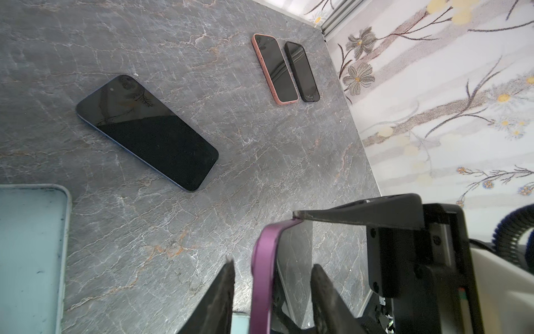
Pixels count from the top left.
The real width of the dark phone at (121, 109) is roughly 7.0 centimetres.
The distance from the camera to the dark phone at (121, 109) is 21.4 centimetres.
